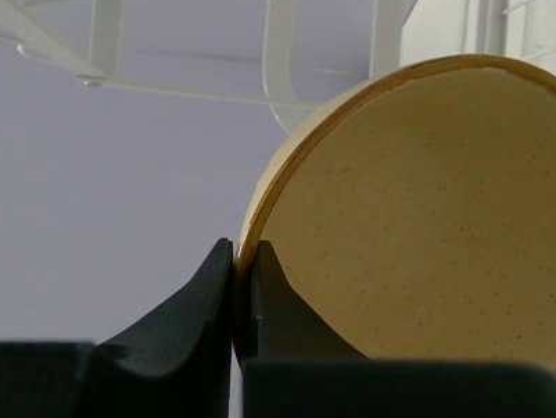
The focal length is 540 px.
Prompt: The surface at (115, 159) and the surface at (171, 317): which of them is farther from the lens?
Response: the surface at (115, 159)

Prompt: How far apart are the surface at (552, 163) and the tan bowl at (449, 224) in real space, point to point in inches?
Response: approximately 1.3 in

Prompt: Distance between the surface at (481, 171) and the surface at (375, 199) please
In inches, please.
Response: approximately 1.2 in

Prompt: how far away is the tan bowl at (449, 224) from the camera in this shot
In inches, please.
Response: approximately 6.3 in

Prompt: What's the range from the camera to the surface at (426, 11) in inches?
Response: approximately 19.2 in

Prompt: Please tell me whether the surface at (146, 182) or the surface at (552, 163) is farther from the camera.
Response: the surface at (146, 182)

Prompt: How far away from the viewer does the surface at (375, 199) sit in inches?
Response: approximately 5.9 in

